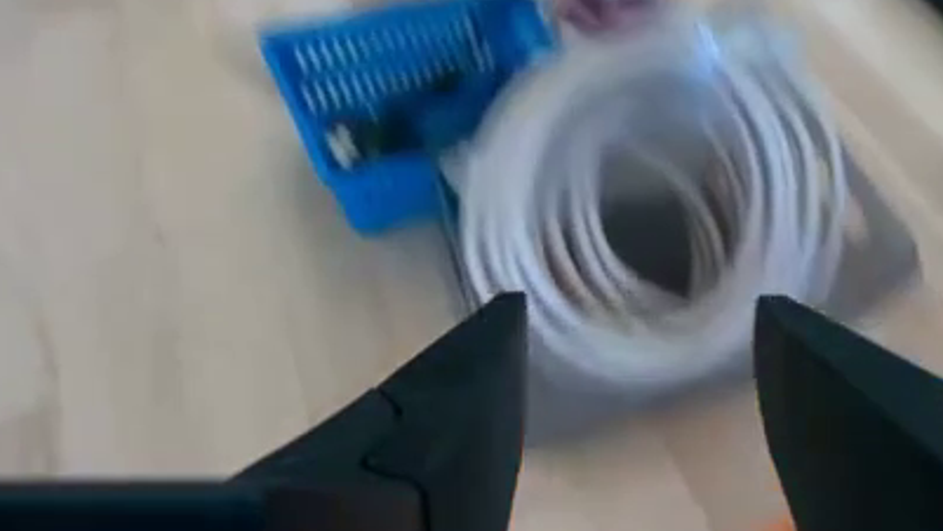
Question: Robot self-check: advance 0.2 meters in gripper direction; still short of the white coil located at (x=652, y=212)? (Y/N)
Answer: Y

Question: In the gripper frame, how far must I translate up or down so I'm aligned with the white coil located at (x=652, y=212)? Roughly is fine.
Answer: Down by 10 centimeters

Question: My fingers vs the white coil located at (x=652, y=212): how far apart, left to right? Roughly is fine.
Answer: Right by 3 centimeters

